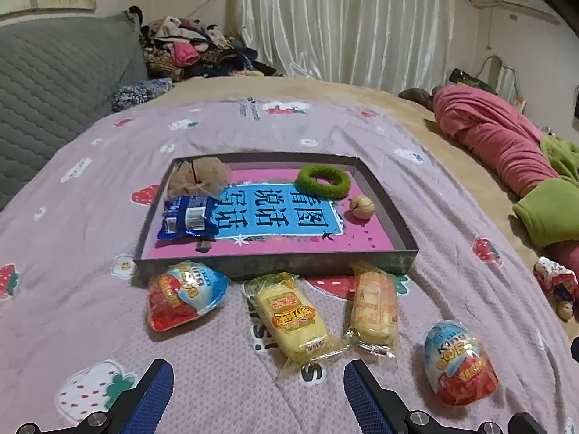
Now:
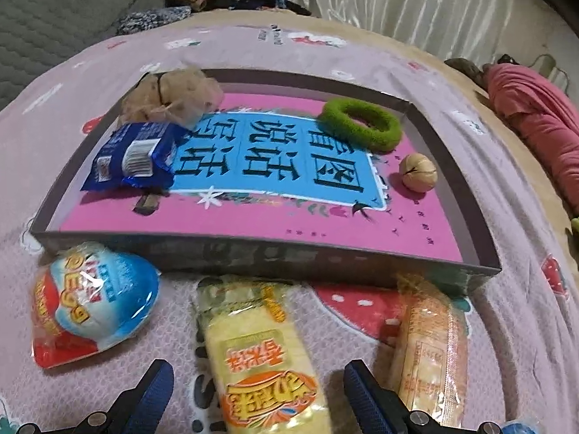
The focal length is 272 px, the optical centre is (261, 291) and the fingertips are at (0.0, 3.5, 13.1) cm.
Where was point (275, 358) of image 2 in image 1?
[293, 302]
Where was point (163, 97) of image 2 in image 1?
[197, 178]
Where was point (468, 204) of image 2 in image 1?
[397, 220]
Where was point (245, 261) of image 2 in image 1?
[267, 269]
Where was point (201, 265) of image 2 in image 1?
[243, 274]
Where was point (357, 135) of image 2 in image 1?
[321, 191]
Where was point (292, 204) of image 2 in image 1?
[288, 239]
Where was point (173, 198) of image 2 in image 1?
[218, 242]
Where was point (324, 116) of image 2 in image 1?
[299, 181]
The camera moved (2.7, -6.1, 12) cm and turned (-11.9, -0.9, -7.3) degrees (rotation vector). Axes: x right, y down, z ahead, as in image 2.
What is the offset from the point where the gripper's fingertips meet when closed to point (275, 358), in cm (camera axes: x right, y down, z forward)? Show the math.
Same point in image 1: (293, 302)
Lens distortion: small
Corrected for the turn = (293, 302) rotated by (11.9, 0.9, 7.3) degrees = (300, 250)
Parallax in y = 250 − 358 = -108 px
Pixels from centre = 250 − 291 = -41 px
Depth = (focal length × move down − pixels from centre × move ahead) / parallax = (272 × (-6.1) − (-41) × 12) / (-108) = (-1659.2 − (-492)) / (-108) = -1167.2 / (-108) = 10.8 cm
Right of the camera = (x − centre x) × depth / focal length = (275 − 261) × 10.8 / 272 = 0.6 cm
Down from the camera = (y − centre y) × depth / focal length = (358 − 291) × 10.8 / 272 = 2.7 cm
Offset = (right, down, depth) − fingertips = (0.6, 2.7, 10.8) − (0.0, 3.5, 13.1) = (0.6, -0.8, -2.3) cm
Between the fingers? maybe
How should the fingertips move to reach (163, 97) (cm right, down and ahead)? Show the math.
Same point in image 1: (197, 178)
Lens distortion: too large to triangulate
Depth by eye ≈ 17.4 cm
Right of the camera ≈ -8.2 cm
Down from the camera ≈ -16.3 cm
Offset = (right, down, depth) − fingertips = (-8.2, -16.3, 17.4) − (0.0, 3.5, 13.1) = (-8.2, -19.8, 4.3) cm
Between the fingers? no
